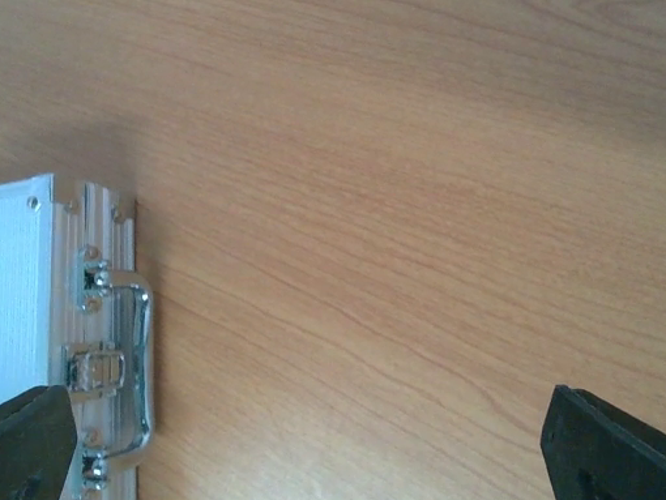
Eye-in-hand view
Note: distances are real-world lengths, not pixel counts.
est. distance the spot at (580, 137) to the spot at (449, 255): 76 mm
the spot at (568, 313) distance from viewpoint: 222 mm
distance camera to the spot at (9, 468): 75 mm
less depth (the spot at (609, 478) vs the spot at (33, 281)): the spot at (609, 478)
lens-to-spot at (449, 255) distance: 241 mm
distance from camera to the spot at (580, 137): 226 mm
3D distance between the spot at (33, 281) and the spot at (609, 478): 256 mm
